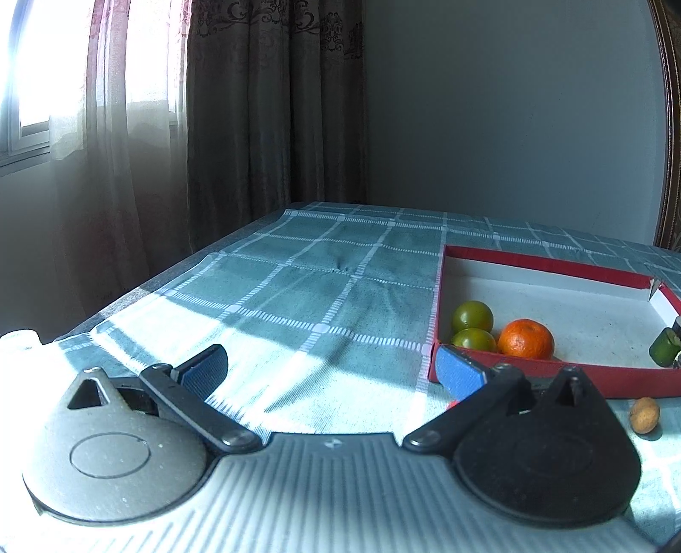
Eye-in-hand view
range to the surface at x=132, y=338 (m) ... 0.24
nearest pick (the surface at x=564, y=203, the surface at x=398, y=297) ... surface at x=398, y=297
the surface at x=376, y=191 observed depth (m) ... 1.37
the surface at x=325, y=425 distance from lens (m) ... 0.17
more distant of the surface at x=384, y=89 / the surface at x=204, y=316 ... surface at x=384, y=89
